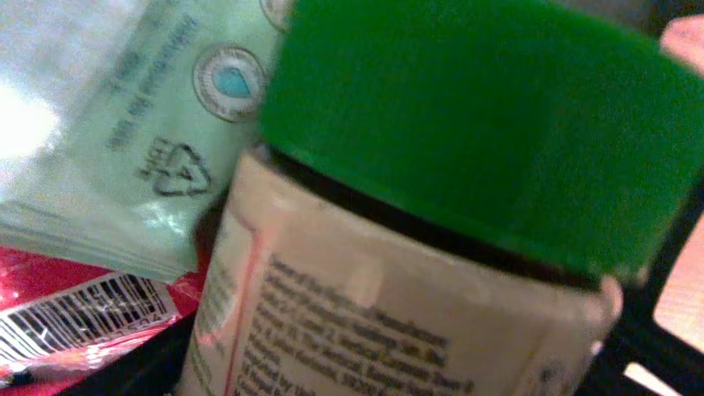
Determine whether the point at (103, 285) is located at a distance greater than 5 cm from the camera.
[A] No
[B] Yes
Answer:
B
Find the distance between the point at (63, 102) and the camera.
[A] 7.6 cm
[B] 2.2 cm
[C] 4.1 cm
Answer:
A
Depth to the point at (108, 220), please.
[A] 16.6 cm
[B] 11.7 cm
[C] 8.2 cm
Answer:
C
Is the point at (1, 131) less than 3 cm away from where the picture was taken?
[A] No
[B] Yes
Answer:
A
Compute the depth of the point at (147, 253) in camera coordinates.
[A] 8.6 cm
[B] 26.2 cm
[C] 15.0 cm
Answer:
A
